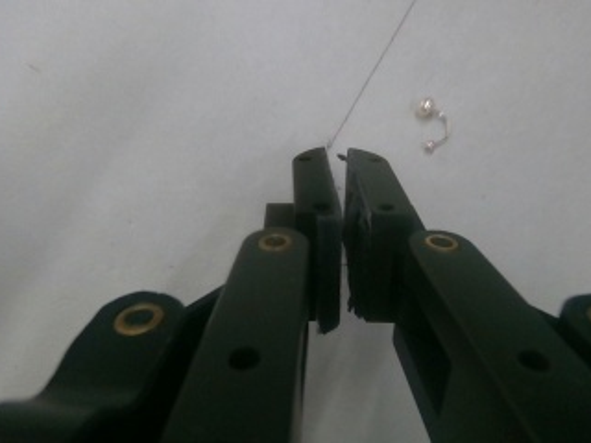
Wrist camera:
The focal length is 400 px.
<question>How far is point [294, 215] from me, looking through this camera?
a) 2.3 inches
b) 5.9 inches
c) 3.7 inches</question>
<answer>c</answer>
<question>distance camera the tiny silver earring located at [427, 107]
a) 41.0 inches
b) 19.8 inches
c) 9.6 inches
d) 4.6 inches</question>
<answer>d</answer>
<question>From this vantage point, how far off is point [394, 69]?
a) 4.8 inches
b) 2.9 inches
c) 1.8 inches
d) 1.1 inches</question>
<answer>a</answer>
<question>I want to know how far point [252, 305] is from the camera.
a) 1.3 inches
b) 2.5 inches
c) 5.0 inches</question>
<answer>b</answer>
<question>what is distance of point [170, 263] to the camera
a) 1.4 inches
b) 7.4 inches
c) 2.4 inches
d) 4.2 inches</question>
<answer>d</answer>
<question>Guess how far point [372, 170] is from the lens.
a) 15.2 inches
b) 3.8 inches
c) 7.6 inches</question>
<answer>b</answer>
